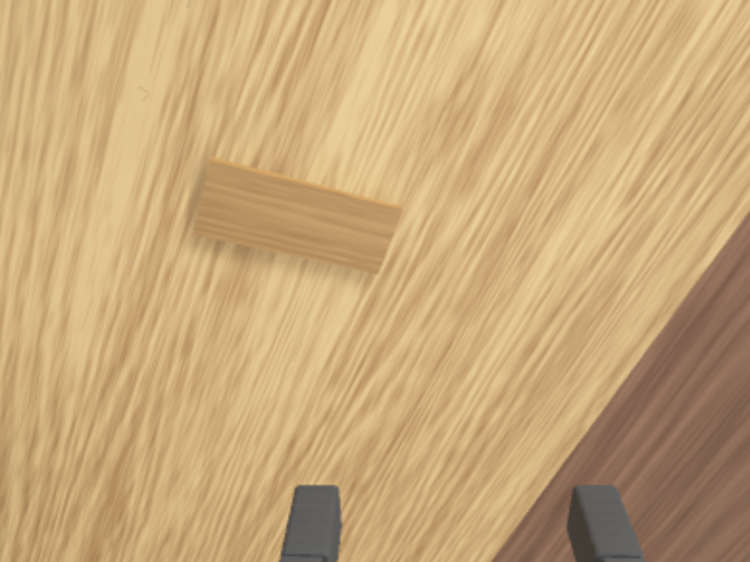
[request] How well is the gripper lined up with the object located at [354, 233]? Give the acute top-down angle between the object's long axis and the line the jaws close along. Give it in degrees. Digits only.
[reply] 21
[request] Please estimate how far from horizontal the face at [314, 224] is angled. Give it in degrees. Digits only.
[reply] 0
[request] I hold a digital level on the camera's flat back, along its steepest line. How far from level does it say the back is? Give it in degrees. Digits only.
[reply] 32
